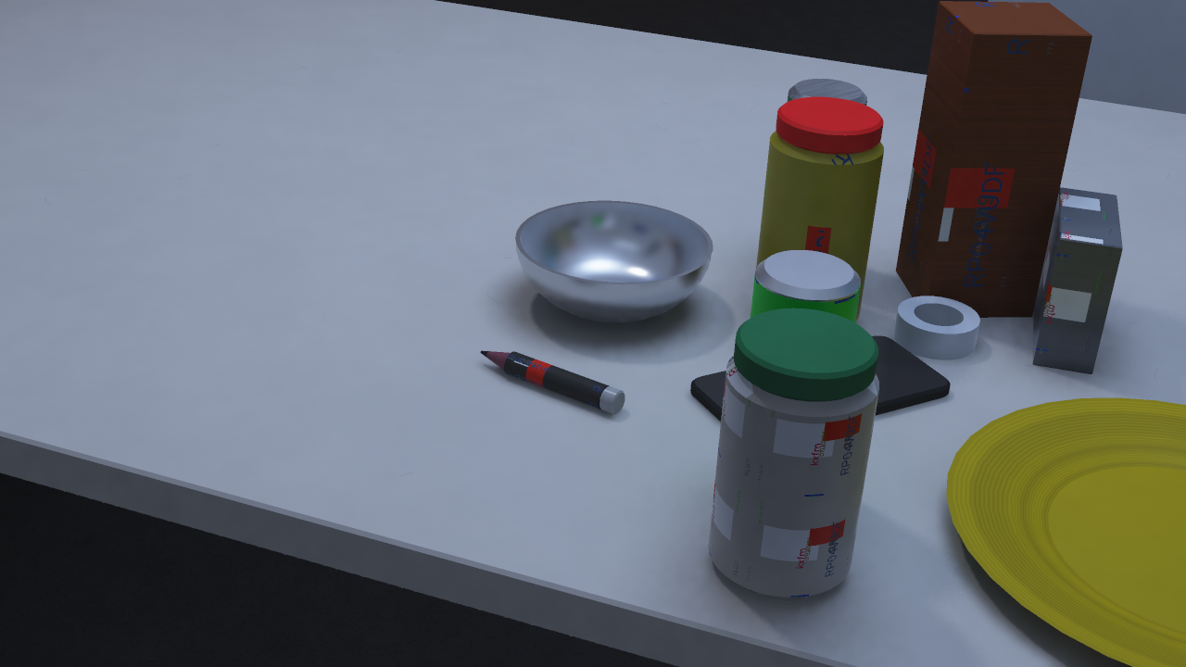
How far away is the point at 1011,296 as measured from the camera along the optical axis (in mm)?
971

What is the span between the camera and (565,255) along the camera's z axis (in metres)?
1.00

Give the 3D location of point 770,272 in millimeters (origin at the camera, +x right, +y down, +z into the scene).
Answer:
(89, -30, 717)

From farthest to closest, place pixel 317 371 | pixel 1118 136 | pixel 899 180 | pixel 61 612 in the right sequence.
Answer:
pixel 61 612, pixel 1118 136, pixel 899 180, pixel 317 371

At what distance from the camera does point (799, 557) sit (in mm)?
684

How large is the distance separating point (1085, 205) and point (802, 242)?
18.8cm

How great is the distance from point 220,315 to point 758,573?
1.384 ft

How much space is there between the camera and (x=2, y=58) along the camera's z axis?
1360 mm

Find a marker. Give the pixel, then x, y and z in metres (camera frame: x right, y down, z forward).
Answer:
(559, 380), at (-0.020, 0.028, 0.856)

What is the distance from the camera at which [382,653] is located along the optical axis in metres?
1.56

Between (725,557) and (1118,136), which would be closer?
(725,557)

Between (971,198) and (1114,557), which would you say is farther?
(971,198)

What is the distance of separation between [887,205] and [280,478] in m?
0.57

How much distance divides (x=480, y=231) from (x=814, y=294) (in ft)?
1.36

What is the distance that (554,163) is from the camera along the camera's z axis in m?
1.19

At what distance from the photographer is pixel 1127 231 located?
1117 mm

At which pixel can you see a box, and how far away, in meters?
(1077, 281), 0.888 meters

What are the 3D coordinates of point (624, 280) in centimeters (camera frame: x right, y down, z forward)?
(2.1, -3.7, 99.5)

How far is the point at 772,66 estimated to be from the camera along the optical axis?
4.728 ft
